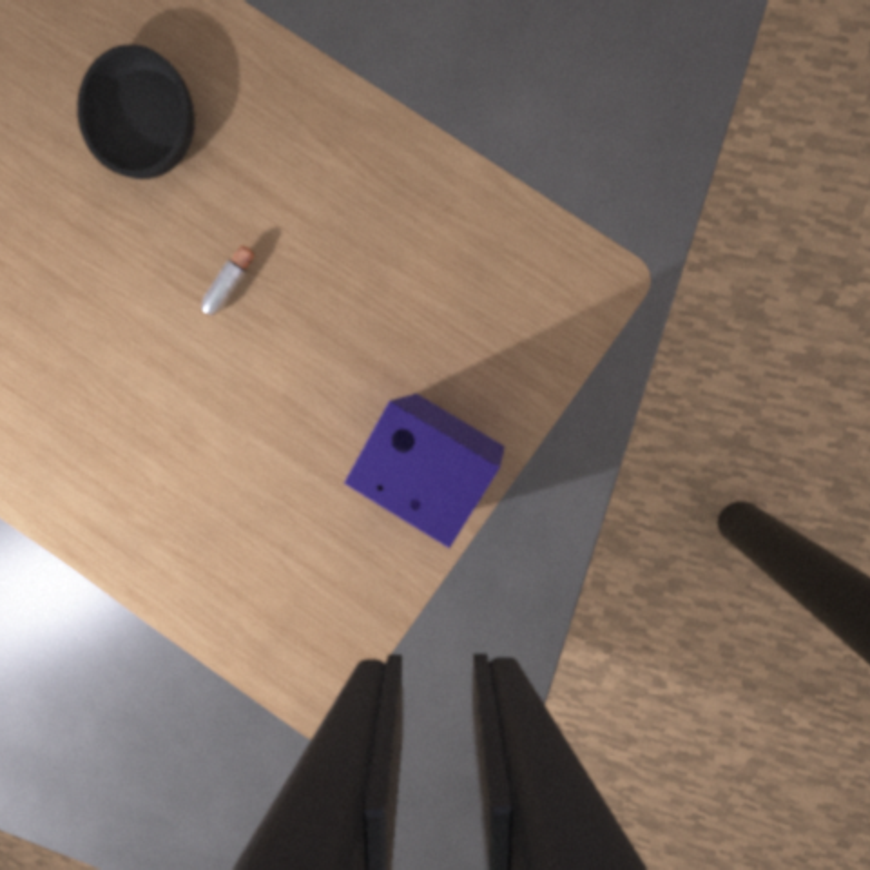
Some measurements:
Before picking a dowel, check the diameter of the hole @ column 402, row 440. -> 1.4 cm
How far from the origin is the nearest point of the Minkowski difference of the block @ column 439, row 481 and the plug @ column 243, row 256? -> 14.4 cm
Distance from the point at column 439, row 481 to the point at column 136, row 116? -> 32.9 cm
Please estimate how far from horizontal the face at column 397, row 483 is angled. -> 0 degrees
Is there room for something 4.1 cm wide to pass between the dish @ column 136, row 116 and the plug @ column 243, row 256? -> yes
